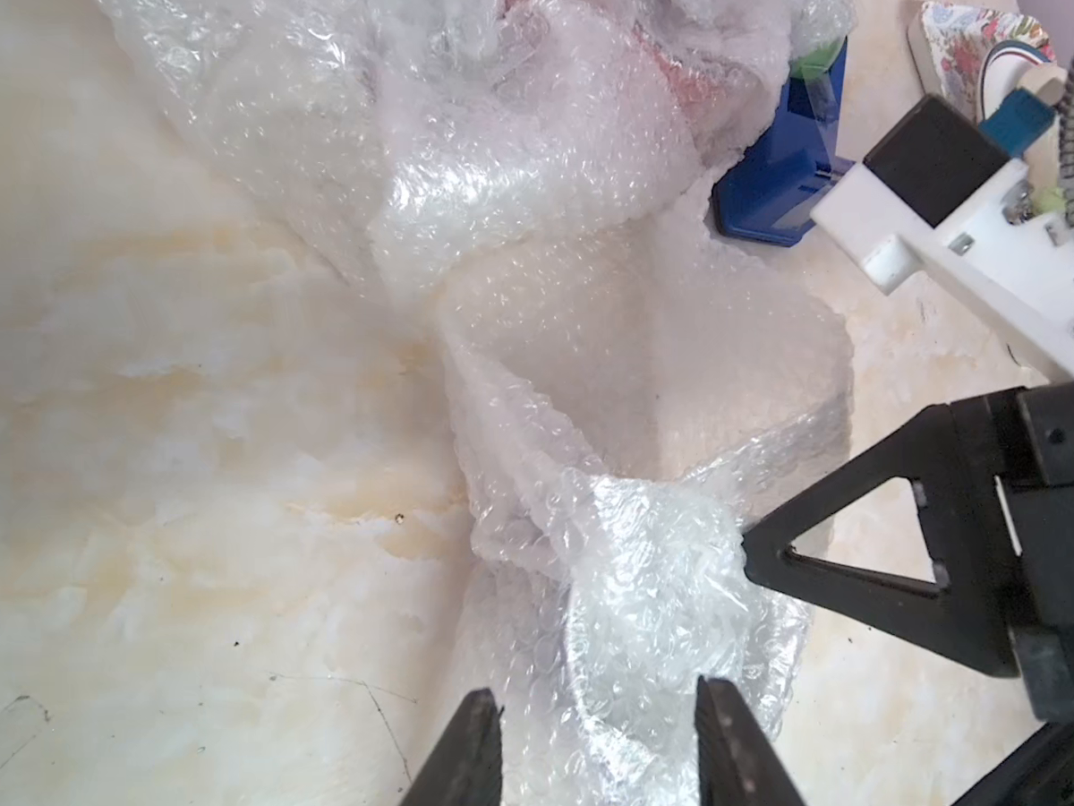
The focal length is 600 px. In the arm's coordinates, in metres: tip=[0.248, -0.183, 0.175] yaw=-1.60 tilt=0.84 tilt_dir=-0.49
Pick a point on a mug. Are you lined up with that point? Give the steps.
Mug: pixel (678, 71)
Spot straight below the gripper: (403, 633)
Offset right in the picture ~ 0.079 m
Offset up in the picture ~ 0.205 m
Picture right, in the arm's axes = (cos(yaw), sin(yaw)) = (cos(-1.60), sin(-1.60)) = (-0.029, -1.000)
Picture up, in the arm's axes = (-sin(yaw), cos(yaw)) = (1.000, -0.029)
Move = offset right * picture right + offset up * picture up = 0.079 * (-0.029, -1.000) + 0.205 * (1.000, -0.029) = (0.203, -0.085) m
Target = tip + move = (0.248, -0.183) + (0.203, -0.085) = (0.451, -0.268) m
Length of the move = sqrt(0.203**2 + (-0.085)**2) = 0.220 m
Lined up (within 0.02 m)? 0.220 >= 0.02, so no
